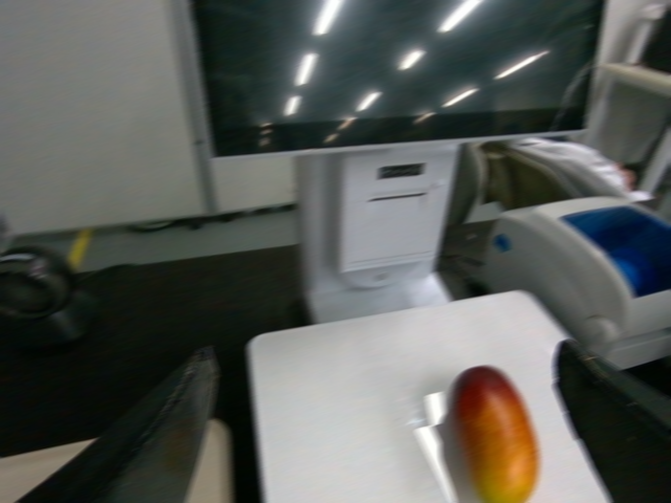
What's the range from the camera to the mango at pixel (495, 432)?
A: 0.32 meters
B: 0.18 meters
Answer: A
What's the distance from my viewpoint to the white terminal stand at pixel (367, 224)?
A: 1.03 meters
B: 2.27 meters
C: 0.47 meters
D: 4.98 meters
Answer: C
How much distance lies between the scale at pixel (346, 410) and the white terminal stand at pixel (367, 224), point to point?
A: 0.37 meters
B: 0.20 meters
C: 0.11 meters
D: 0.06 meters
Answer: B
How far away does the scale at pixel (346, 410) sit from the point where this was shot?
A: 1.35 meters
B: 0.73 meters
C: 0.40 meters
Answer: C
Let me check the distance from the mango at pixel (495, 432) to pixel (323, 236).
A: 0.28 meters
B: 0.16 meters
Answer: A
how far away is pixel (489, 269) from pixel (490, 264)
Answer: 0.01 meters
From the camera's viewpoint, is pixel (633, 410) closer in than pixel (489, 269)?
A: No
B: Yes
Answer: B
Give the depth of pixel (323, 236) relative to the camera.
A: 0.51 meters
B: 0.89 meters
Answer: A
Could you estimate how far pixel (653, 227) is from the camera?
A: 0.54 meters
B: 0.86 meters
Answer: A
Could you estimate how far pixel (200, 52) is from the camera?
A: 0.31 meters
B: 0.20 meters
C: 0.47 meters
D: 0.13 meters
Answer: A
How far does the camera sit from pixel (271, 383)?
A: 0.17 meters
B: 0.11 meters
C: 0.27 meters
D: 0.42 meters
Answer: D
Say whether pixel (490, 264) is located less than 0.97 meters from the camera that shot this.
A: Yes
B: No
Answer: A
